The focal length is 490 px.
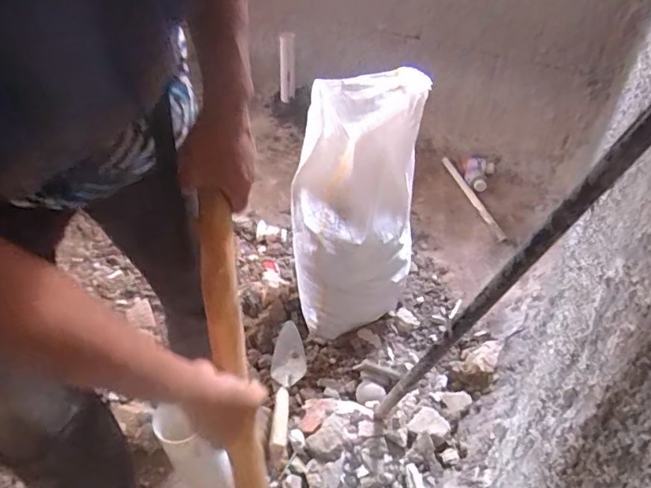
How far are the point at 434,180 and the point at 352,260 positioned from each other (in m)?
0.771

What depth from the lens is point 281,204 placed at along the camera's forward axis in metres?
1.609

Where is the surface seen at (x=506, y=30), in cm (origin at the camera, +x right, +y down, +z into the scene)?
(53.8, -63.6, 145.8)

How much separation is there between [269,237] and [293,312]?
267 millimetres

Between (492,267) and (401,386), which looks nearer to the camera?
(401,386)

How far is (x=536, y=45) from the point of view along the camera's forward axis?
1.448 m

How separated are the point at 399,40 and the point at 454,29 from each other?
0.194 m

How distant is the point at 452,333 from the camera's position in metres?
0.725

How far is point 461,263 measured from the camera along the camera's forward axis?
1429 mm

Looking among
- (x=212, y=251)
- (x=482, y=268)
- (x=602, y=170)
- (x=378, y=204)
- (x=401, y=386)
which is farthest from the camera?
(x=482, y=268)

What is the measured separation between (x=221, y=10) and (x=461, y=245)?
3.732 feet

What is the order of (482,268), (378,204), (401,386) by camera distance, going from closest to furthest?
(401,386)
(378,204)
(482,268)

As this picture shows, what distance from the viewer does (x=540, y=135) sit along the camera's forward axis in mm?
1589

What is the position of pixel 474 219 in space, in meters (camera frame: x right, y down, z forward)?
(0.462, -0.075, 1.523)

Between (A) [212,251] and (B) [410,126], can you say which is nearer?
(A) [212,251]

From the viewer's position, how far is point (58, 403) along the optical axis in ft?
2.097

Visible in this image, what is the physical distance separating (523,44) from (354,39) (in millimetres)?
547

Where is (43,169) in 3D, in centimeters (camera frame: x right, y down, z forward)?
(-18.5, -4.9, 32.3)

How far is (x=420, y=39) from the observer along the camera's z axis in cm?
159.2

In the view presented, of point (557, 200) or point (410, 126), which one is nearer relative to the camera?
point (410, 126)

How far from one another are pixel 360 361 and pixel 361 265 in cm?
26.1

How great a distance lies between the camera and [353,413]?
1030 mm

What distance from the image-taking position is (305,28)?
1684mm
